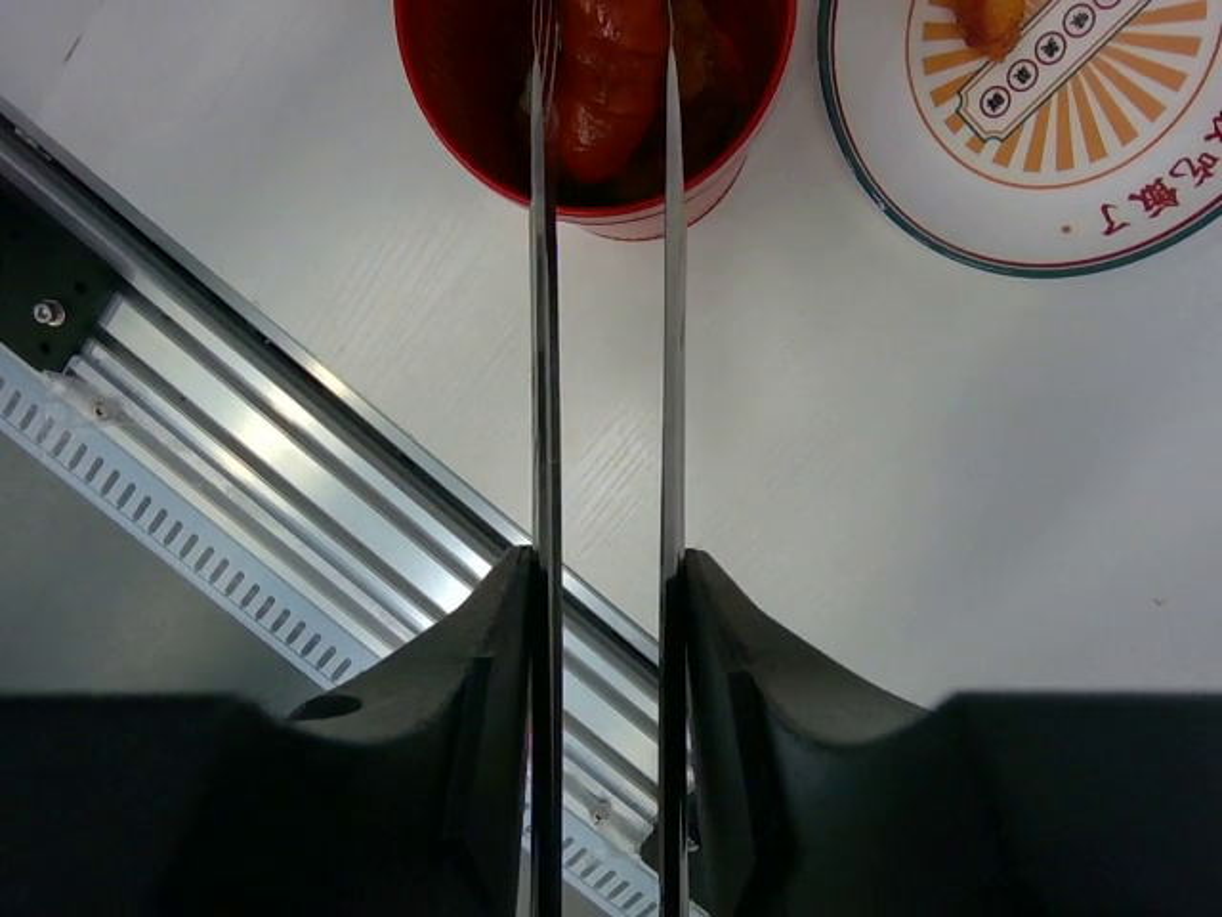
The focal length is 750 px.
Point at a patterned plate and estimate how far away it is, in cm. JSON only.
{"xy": [1062, 157], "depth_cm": 31.9}
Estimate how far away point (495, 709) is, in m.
0.090
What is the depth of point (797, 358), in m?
0.357
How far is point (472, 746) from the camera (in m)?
0.078
